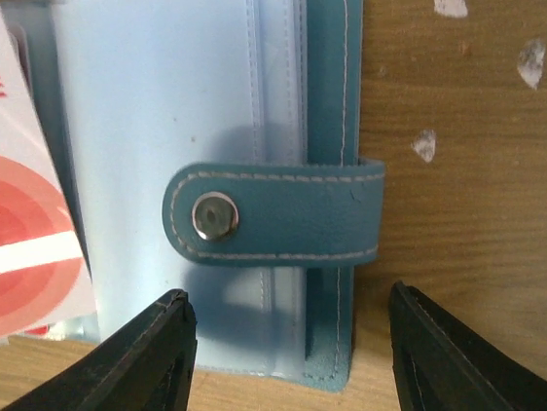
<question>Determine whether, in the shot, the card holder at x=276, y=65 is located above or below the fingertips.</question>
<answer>above</answer>
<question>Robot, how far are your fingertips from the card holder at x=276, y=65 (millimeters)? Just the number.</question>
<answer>59</answer>
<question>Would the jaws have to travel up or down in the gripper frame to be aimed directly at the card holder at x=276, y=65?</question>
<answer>up</answer>
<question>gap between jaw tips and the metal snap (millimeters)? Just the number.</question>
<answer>37</answer>
